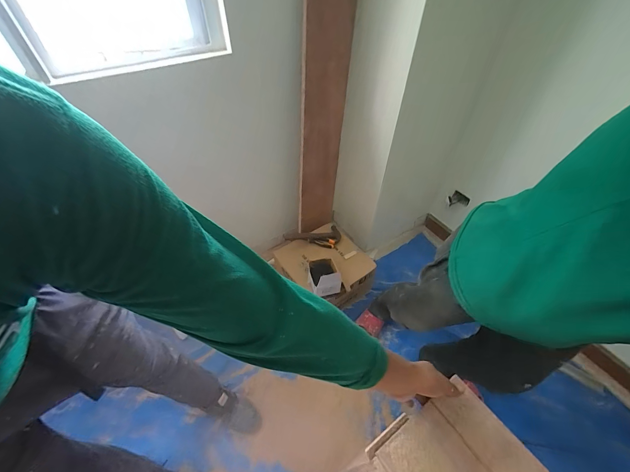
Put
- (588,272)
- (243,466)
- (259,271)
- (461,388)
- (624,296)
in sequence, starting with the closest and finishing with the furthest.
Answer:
(259,271) < (624,296) < (588,272) < (461,388) < (243,466)

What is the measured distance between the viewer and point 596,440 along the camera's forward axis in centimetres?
106.8

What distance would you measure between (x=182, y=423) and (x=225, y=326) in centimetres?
115.8

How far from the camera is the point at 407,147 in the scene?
4.648 feet

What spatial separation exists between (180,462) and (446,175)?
1692 millimetres

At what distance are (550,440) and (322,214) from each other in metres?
1.350

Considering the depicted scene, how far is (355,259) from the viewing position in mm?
1370

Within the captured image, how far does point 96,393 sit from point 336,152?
1276 millimetres

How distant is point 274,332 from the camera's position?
289 mm

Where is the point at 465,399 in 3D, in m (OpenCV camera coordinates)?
(0.278, 0.301, 0.527)

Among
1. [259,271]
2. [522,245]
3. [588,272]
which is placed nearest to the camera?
[259,271]

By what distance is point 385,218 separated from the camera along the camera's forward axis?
1719 mm

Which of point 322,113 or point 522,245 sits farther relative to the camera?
point 322,113

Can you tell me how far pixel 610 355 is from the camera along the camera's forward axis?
1187 millimetres

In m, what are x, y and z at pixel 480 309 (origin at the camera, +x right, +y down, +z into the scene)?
(0.328, 0.145, 0.566)

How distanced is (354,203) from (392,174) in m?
0.289

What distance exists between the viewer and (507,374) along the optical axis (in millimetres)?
794

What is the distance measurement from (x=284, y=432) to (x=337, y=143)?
4.231 feet

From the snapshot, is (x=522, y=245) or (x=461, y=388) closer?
(x=522, y=245)

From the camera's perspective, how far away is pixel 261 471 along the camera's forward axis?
101.7cm

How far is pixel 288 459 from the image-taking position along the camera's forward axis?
1.036 metres

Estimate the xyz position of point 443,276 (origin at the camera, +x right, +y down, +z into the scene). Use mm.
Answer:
(302, 95, 674)
